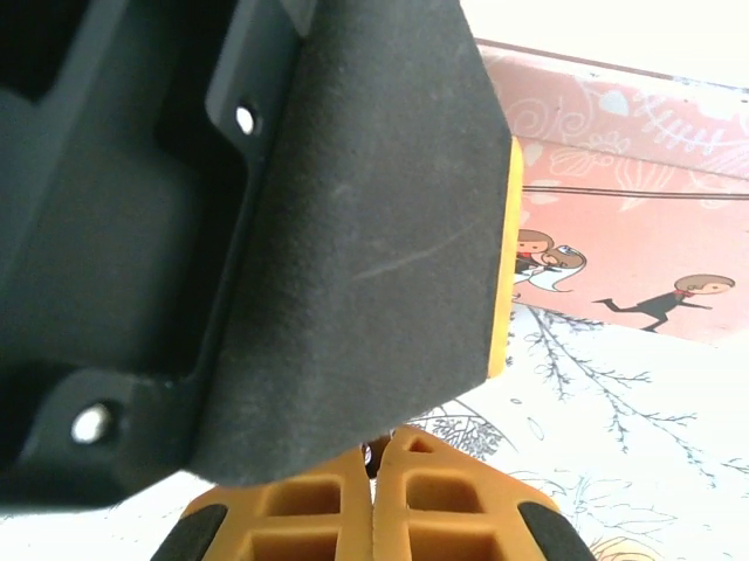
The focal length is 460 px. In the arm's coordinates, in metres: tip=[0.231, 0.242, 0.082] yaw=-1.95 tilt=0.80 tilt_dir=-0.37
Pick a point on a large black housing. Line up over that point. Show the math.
Large black housing: at (235, 234)
Where the gripper would land: (378, 447)
Offset right in the image ~ -0.011 m
Offset up in the image ~ 0.017 m
Image right, in the arm's axes = (cos(yaw), sin(yaw)) = (cos(-1.95), sin(-1.95)) = (-0.370, -0.929)
Image up, in the arm's axes = (-sin(yaw), cos(yaw)) = (0.929, -0.370)
Move = offset right * image right + offset up * image up = -0.011 * (-0.370, -0.929) + 0.017 * (0.929, -0.370) = (0.020, 0.004) m
Target = tip + move = (0.231, 0.242) + (0.020, 0.004) = (0.251, 0.246) m
Distance to move = sqrt(0.020**2 + 0.004**2) = 0.02040 m
Lined up before moving (within 0.02 m)? 0.02040 >= 0.02, so no
